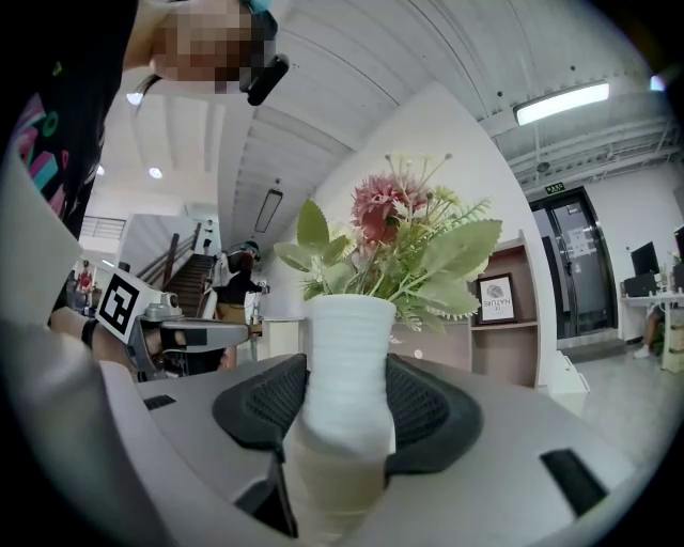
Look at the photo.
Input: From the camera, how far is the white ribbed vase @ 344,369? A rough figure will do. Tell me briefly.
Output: The white ribbed vase @ 344,369 appears at a camera distance of 0.08m.
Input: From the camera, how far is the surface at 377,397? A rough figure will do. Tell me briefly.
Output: The surface at 377,397 appears at a camera distance of 0.08m.
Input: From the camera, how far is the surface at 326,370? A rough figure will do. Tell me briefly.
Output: The surface at 326,370 appears at a camera distance of 0.08m.
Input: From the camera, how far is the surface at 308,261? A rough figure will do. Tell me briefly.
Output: The surface at 308,261 appears at a camera distance of 0.11m.
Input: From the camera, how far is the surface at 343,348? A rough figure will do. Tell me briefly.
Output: The surface at 343,348 appears at a camera distance of 0.09m.
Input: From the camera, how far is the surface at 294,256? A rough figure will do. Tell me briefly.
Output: The surface at 294,256 appears at a camera distance of 0.12m.
